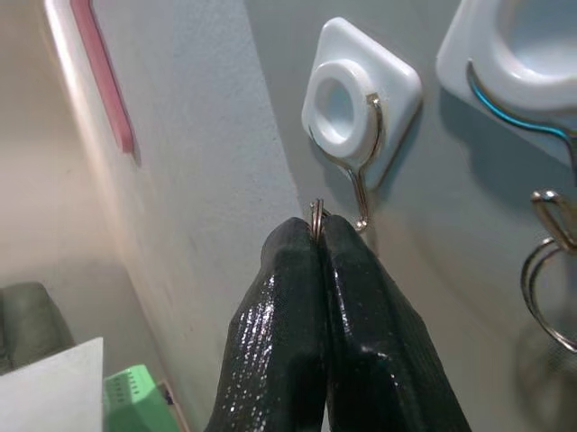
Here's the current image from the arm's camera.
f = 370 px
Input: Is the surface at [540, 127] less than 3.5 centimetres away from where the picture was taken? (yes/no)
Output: No.
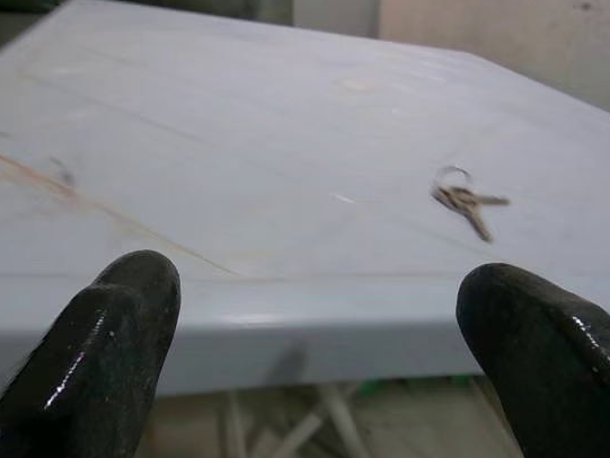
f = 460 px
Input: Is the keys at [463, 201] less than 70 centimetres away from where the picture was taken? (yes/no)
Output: Yes.
